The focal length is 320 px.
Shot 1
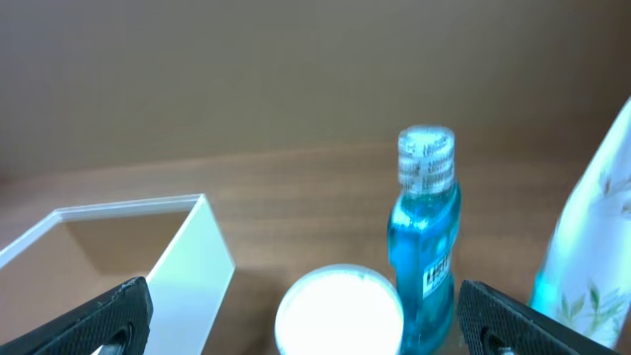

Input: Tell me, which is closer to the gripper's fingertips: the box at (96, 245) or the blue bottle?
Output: the blue bottle
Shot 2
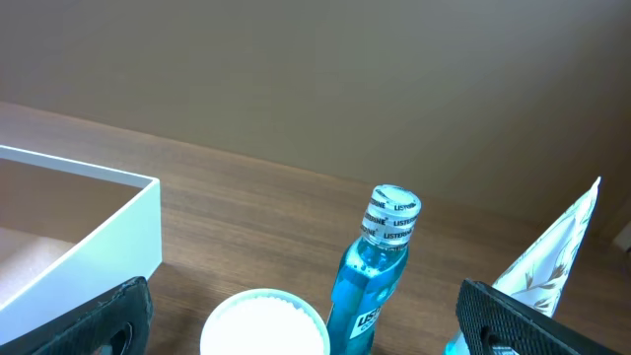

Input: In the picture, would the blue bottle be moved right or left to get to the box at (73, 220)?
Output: left
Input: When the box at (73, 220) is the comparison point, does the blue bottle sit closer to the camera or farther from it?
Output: closer
